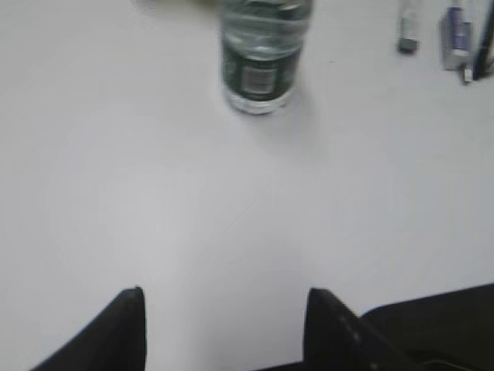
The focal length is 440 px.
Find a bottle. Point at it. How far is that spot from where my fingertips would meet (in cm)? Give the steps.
Where the fingertips would meet: pixel (225, 331), depth ≈ 12.0 cm
Bottle: pixel (263, 32), depth ≈ 26.0 cm
Forward = object depth - fingertip depth = 26.0 - 12.0 = 14.0 cm
Right of the fingertips ≈ 2.5 cm
Down from the fingertips ≈ -13.3 cm
Total distance = √(forward² + right² + down²) = √(14.0² + 2.5² + (-13.3)²) = 19.5 cm
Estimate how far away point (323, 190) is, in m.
0.338
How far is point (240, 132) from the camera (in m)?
0.354
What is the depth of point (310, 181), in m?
0.340
